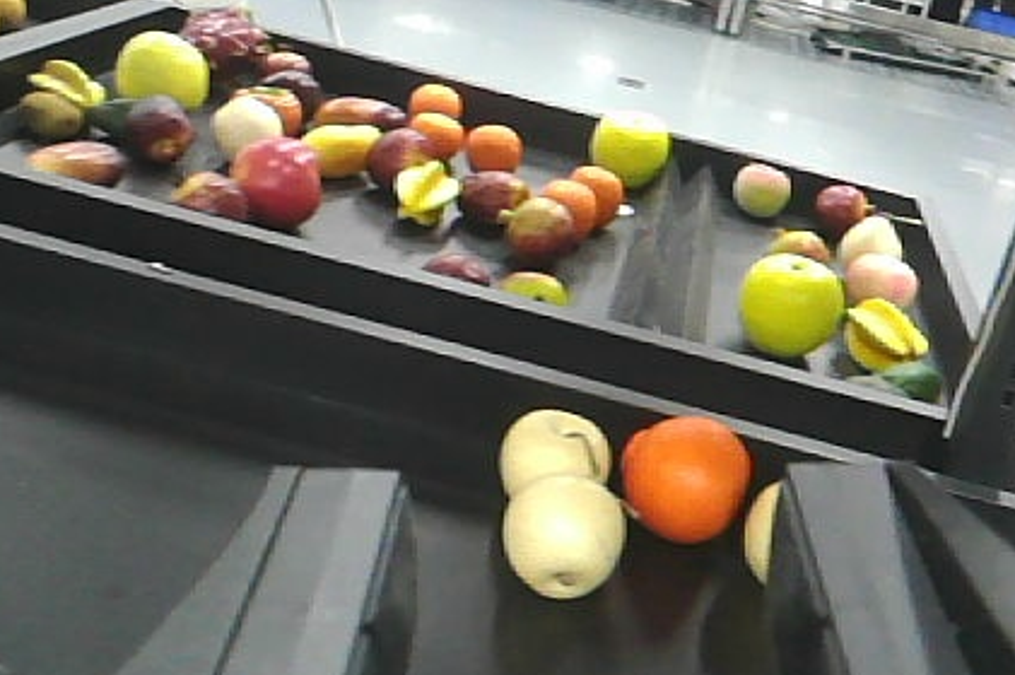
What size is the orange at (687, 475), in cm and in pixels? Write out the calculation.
Real size ≈ 9.0 cm
Opposite edges: (687, 418), (687, 543)
Apparent size = 543 − 418 = 125 px
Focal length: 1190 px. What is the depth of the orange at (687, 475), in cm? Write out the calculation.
Depth = focal length × real size / apparent size = 1190 × 9.0 / 125 = 85.7 cm
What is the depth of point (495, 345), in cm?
106.5
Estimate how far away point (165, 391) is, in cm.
94.0
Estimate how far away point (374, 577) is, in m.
0.10
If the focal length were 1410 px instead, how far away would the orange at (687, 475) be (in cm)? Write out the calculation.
Depth = focal length × real size / apparent size = 1410 × 9.0 / 125 = 101.5 cm
